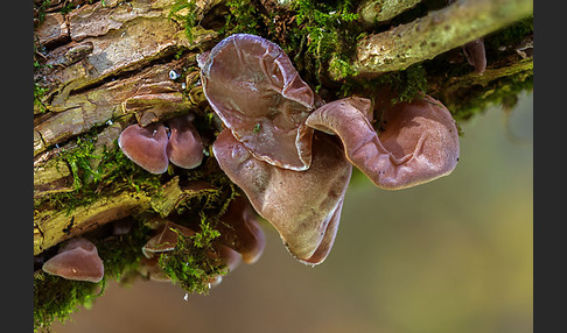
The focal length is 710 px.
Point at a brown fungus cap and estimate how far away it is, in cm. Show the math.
Pixel: (398, 142)
Edge pixels: (307, 120), (457, 154)
Apparent size = √((457 - 307)² + (154 - 120)²) = 154 px
Real size ≈ 4.0 cm
Distance from the camera = focal length · real size / apparent size = 710 · 4.0 / 154 = 18.4 cm
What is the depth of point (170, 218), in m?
0.24
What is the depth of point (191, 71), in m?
0.21
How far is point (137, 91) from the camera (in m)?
0.21
